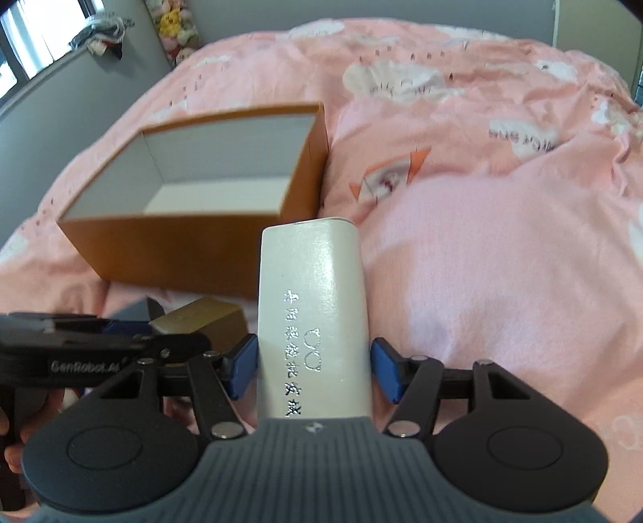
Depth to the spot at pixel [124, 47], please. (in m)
1.213 m
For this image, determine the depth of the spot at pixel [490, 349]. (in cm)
11.3 cm
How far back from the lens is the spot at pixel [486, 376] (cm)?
7.8 cm
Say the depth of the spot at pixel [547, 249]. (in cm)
12.8 cm
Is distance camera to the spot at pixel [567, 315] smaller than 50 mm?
no
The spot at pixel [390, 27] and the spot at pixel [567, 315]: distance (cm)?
104.7 cm
